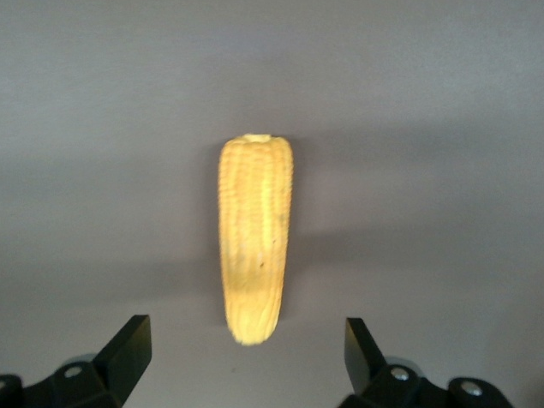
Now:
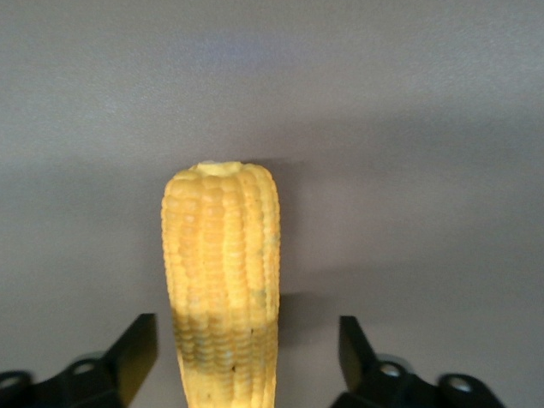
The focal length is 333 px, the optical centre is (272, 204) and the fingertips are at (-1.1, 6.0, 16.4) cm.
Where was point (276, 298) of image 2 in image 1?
[288, 225]
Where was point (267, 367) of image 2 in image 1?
[280, 269]
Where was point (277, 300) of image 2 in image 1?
[288, 227]
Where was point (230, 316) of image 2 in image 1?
[263, 230]
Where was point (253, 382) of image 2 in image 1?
[272, 277]
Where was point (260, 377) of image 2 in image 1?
[276, 276]
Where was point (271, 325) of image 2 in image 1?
[284, 240]
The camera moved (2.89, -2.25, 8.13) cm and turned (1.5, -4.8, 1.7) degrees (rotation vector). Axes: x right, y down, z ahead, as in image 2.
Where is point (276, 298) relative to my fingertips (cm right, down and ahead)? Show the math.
In image 1: (288, 225)
Lens distortion: small
Without the rotation = (288, 225) rotated by (-1.5, 4.8, -1.7) degrees = (317, 233)
Disparity in y = 233 - 298 = -65 px
Pixels from centre = 233 - 204 = 29 px
Depth = (focal length × move down - pixels from centre × move ahead) / disparity = (333 × (-2.25) - 29 × 8.13) / (-65) = (-749.25 - 235.77) / (-65) = -985.02 / (-65) = 15.2 cm
Right of the camera = (x - centre x) × depth / focal length = (276 - 272) × 15.2 / 333 = 0.2 cm
Down from the camera = (y - centre y) × depth / focal length = (298 - 204) × 15.2 / 333 = 4.3 cm
Offset = (right, down, depth) - fingertips = (0.2, 4.3, 15.2) - (-1.1, 6.0, 16.4) = (1.3, -1.7, -1.2) cm
Between the fingers? maybe
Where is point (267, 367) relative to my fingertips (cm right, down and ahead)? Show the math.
In image 1: (280, 269)
Lens distortion: small
Without the rotation = (280, 269) rotated by (-1.5, 4.8, -1.7) degrees = (310, 278)
Disparity in y = 278 - 367 = -89 px
Pixels from centre = 278 - 204 = 74 px
Depth = (focal length × move down - pixels from centre × move ahead) / disparity = (333 × (-2.25) - 74 × 8.13) / (-89) = (-749.25 - 601.62) / (-89) = -1350.87 / (-89) = 15.2 cm
Right of the camera = (x - centre x) × depth / focal length = (267 - 272) × 15.2 / 333 = -0.2 cm
Down from the camera = (y - centre y) × depth / focal length = (367 - 204) × 15.2 / 333 = 7.4 cm
Offset = (right, down, depth) - fingertips = (-0.2, 7.4, 15.2) - (-1.1, 6.0, 16.4) = (0.9, 1.4, -1.2) cm
Between the fingers? maybe
